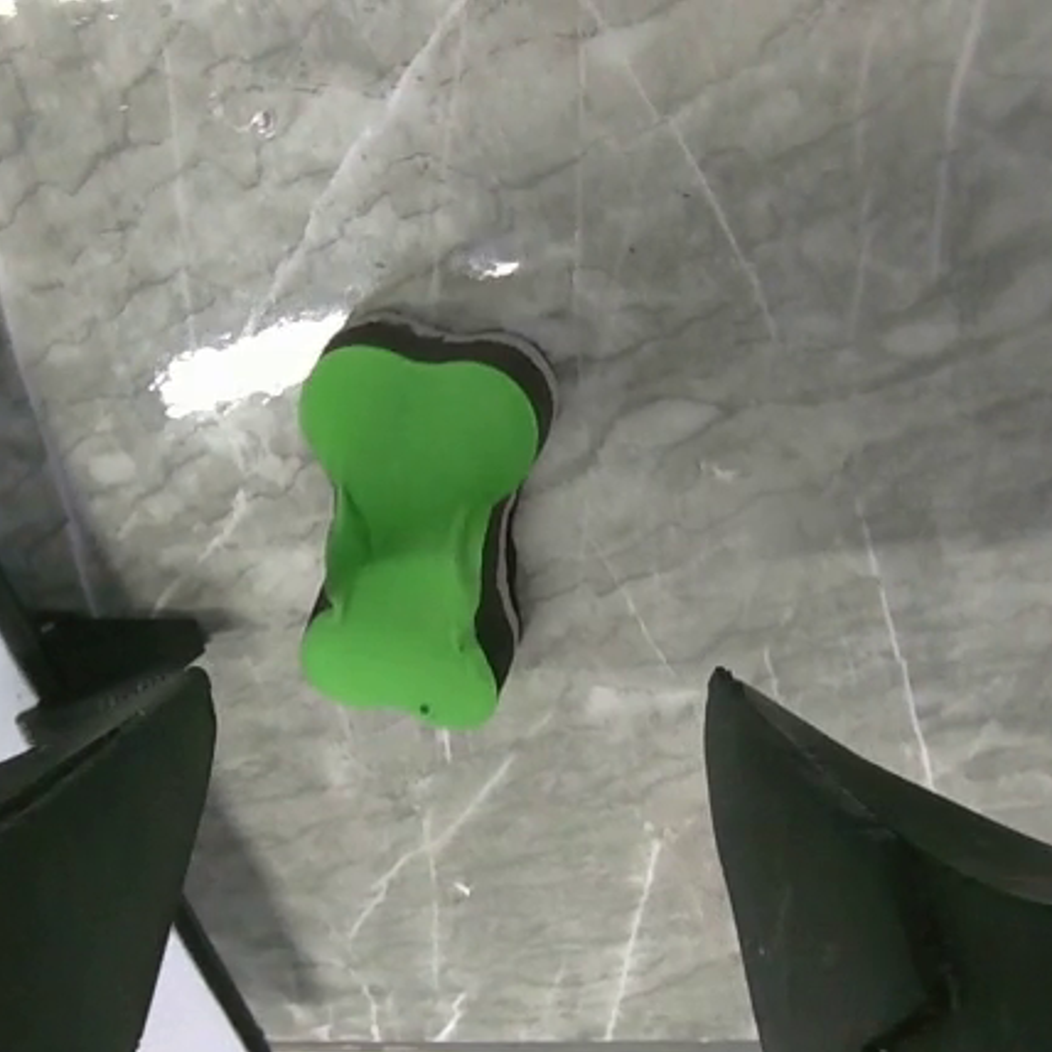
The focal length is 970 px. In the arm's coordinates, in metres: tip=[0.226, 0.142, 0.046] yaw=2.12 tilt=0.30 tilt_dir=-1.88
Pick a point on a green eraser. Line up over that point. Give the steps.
Green eraser: at (416, 551)
Spot straight below the gripper: (479, 629)
Offset right in the picture ≈ -0.010 m
Offset up in the picture ≈ 0.014 m
Picture right, in the arm's axes = (cos(yaw), sin(yaw)) = (cos(2.12), sin(2.12)) = (-0.522, 0.853)
Picture up, in the arm's axes = (-sin(yaw), cos(yaw)) = (-0.853, -0.522)
Move = offset right × picture right + offset up × picture up = -0.010 × (-0.522, 0.853) + 0.014 × (-0.853, -0.522) = (-0.007, -0.016) m
Target = tip + move = (0.226, 0.142) + (-0.007, -0.016) = (0.219, 0.126) m
Length of the move = √((-0.007)² + (-0.016)²) = 0.017 m
Lined up to begin with (within 0.02 m)? 0.017 < 0.02, so yes
